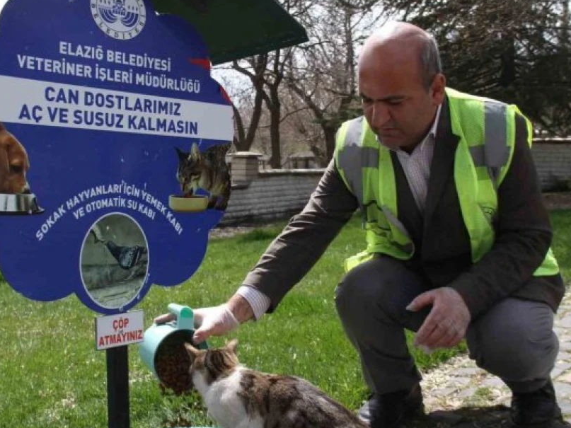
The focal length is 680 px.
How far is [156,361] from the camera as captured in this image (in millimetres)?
2586

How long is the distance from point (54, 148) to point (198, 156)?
581 millimetres

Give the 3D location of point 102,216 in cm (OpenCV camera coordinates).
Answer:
(-62, 1, 229)

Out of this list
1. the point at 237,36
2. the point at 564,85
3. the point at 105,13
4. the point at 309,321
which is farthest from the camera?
the point at 564,85

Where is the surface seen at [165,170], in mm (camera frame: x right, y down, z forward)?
(-433, -156, 2456)

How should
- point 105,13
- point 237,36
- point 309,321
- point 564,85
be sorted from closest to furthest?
point 105,13, point 237,36, point 309,321, point 564,85

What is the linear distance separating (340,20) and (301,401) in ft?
58.1

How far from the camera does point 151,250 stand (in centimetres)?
247

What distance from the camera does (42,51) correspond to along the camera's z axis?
2.09 m

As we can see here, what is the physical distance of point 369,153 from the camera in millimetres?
2808

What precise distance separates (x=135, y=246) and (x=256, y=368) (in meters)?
1.66

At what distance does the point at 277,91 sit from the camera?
23.2m

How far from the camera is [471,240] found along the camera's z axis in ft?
8.74

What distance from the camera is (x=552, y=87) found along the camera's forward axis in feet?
50.3

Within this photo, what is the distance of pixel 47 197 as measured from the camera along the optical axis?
2.15 metres

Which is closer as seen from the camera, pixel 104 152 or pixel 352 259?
pixel 104 152

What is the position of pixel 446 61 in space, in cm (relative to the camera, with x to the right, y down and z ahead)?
(361, -344, 1535)

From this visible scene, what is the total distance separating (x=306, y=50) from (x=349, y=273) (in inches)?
755

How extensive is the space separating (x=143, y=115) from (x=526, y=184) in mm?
1468

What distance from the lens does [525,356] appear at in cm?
260

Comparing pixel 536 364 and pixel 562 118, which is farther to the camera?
pixel 562 118

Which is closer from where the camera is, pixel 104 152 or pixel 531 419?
pixel 104 152

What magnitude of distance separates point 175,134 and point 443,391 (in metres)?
2.00
